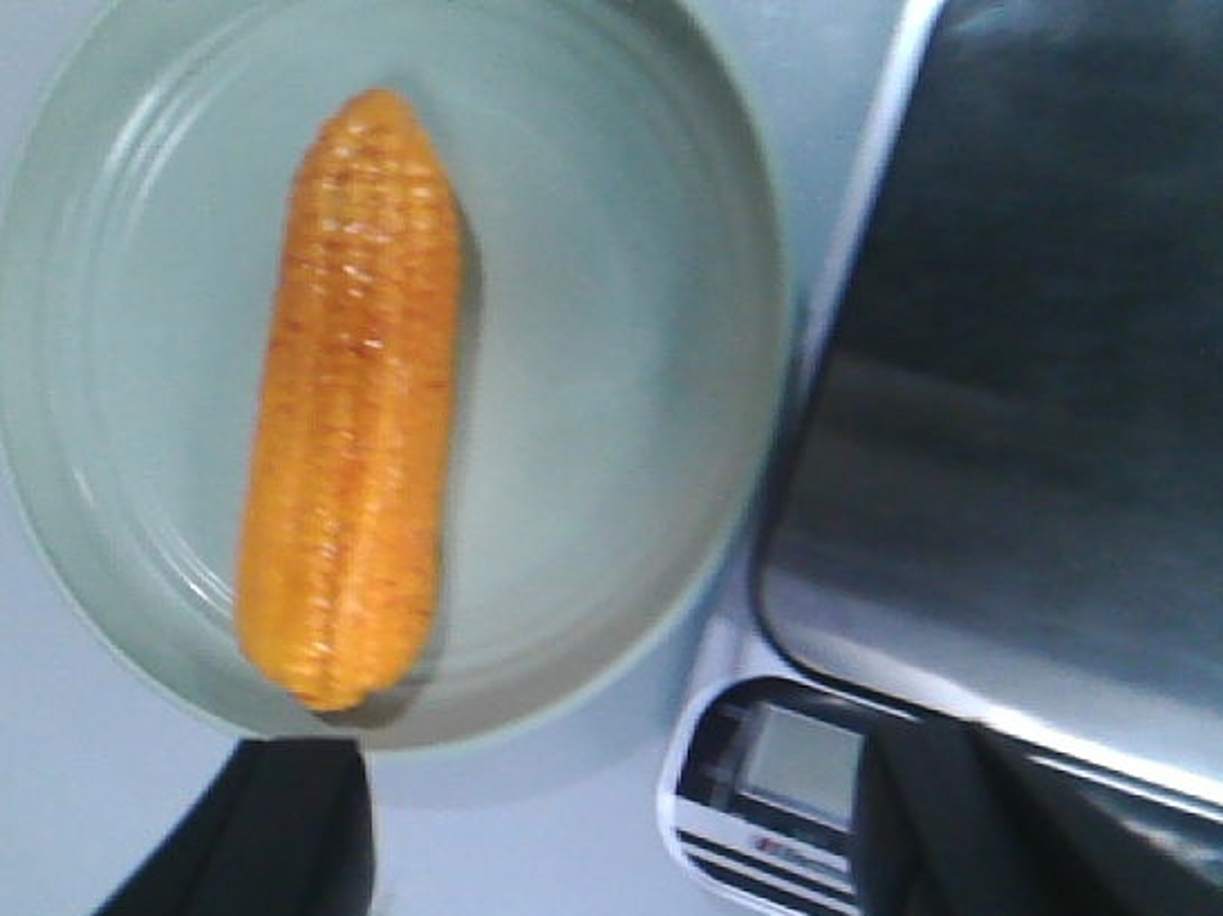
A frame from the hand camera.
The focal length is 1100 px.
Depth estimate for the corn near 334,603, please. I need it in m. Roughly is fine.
0.24 m

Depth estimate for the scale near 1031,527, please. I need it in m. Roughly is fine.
0.20 m

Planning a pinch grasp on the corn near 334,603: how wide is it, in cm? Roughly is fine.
4 cm

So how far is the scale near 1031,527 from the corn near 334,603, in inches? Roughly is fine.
6 in

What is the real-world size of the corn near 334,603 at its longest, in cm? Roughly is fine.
13 cm

